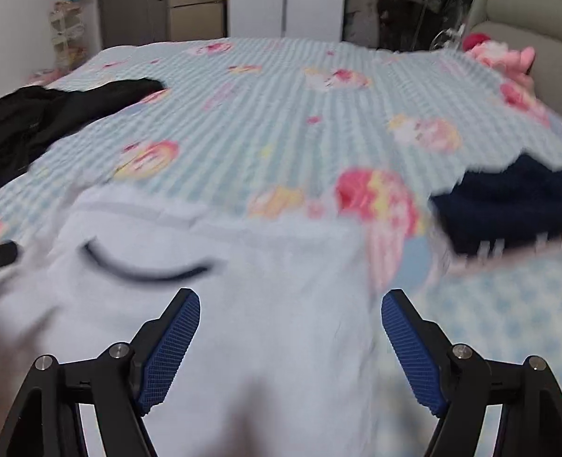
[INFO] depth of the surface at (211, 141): 43 cm.
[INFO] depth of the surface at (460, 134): 44 cm.
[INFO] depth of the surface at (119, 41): 209 cm.
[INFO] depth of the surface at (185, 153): 40 cm.
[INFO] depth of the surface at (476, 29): 81 cm.
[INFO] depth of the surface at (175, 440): 14 cm.
